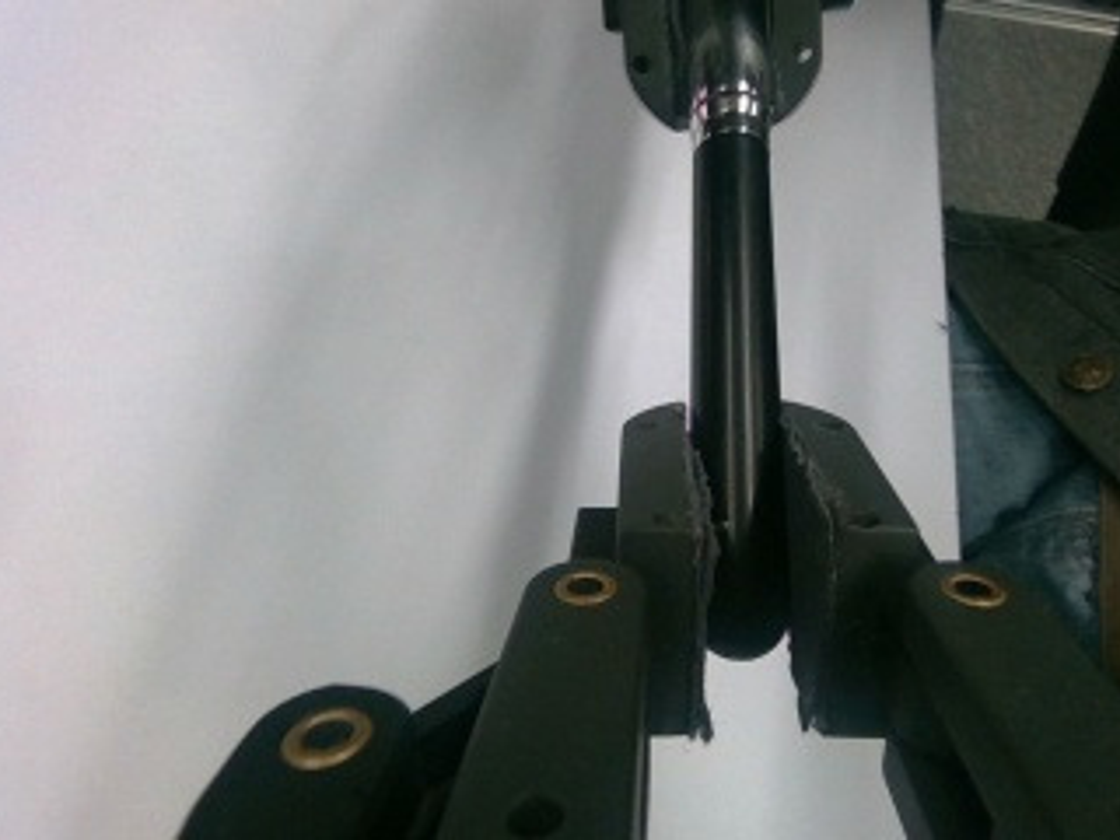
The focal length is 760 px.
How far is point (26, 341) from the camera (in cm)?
19.8
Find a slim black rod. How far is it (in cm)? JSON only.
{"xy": [733, 330], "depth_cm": 10.1}
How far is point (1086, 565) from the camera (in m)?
0.27
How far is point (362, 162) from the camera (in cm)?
22.9
